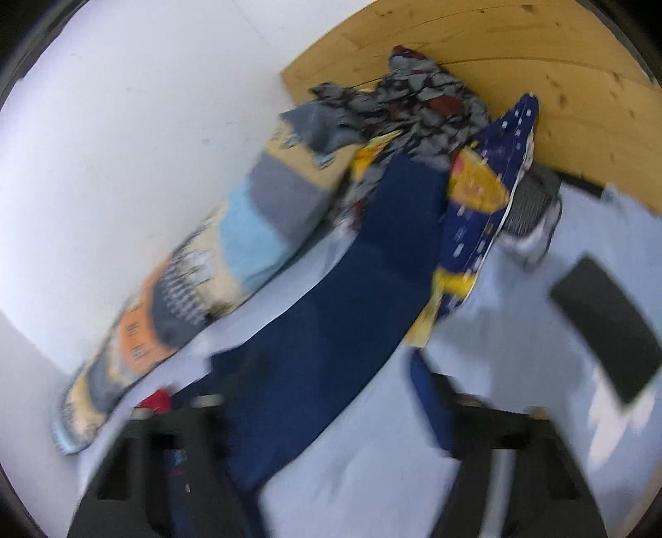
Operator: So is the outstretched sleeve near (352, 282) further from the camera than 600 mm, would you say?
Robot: No.
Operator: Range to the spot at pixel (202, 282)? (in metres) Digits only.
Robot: 0.494
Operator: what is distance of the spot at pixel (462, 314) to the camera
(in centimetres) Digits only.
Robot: 27.7
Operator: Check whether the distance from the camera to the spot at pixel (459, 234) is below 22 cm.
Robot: No.
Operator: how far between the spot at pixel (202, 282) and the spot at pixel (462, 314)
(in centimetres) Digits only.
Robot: 48.7
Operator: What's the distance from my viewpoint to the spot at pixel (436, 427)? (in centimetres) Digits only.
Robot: 7.2
